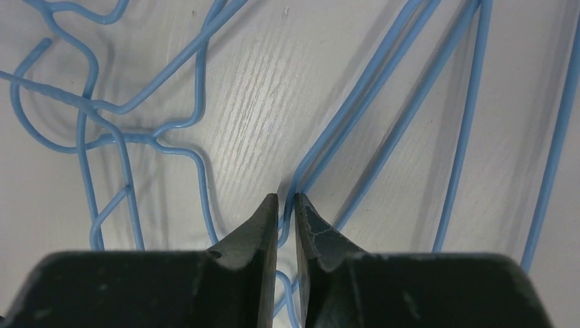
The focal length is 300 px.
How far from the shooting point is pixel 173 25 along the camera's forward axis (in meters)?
0.142

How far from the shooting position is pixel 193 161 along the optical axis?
6.41 inches

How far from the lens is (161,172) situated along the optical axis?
0.169 m

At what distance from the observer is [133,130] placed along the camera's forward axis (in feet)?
0.536

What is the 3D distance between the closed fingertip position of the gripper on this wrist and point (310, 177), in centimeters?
1.7

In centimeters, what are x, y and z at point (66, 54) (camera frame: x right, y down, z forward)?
(-11.9, -5.9, 15.7)

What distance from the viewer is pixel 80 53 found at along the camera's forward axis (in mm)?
155

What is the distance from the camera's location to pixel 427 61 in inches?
4.97

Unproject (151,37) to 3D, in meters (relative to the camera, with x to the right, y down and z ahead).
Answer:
(-0.068, -0.063, 0.145)

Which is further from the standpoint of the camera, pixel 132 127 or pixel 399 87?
pixel 132 127

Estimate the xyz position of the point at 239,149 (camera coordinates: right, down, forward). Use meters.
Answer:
(-0.026, -0.008, 0.155)

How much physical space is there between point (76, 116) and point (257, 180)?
0.110 meters

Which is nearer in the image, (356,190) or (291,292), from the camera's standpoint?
(356,190)

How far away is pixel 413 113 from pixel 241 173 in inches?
3.55

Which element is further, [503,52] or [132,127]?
[132,127]

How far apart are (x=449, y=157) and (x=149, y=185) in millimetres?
161

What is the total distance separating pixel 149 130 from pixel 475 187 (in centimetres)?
16.8

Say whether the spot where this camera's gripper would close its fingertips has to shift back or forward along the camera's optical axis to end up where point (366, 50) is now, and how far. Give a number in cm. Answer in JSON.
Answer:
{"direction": "back", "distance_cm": 2.0}

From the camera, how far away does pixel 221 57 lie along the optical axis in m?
0.142

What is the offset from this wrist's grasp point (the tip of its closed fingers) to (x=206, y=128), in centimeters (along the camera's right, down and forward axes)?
(-4.1, -3.6, 0.6)

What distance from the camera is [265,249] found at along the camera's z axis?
0.082 meters

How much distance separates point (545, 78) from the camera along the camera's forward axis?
0.394ft

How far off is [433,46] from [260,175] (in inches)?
3.94

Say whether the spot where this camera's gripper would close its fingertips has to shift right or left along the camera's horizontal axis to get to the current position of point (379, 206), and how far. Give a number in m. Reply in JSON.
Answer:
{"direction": "right", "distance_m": 0.048}

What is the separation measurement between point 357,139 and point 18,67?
18.9cm
